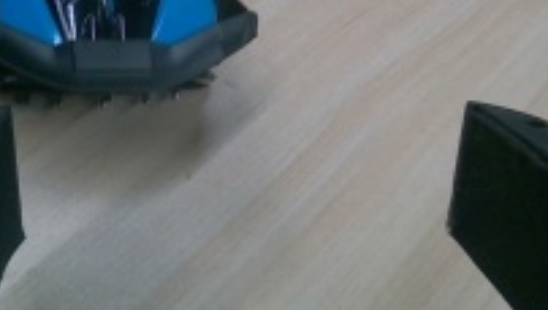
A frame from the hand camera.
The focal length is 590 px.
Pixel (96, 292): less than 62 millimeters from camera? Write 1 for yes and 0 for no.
0
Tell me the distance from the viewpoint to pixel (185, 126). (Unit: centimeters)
15.8 centimeters
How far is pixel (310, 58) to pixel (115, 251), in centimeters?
8.3 centimeters
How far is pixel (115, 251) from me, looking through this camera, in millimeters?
139 millimeters
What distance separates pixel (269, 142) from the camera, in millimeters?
165 millimeters
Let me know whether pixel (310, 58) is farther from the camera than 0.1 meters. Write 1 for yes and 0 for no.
1
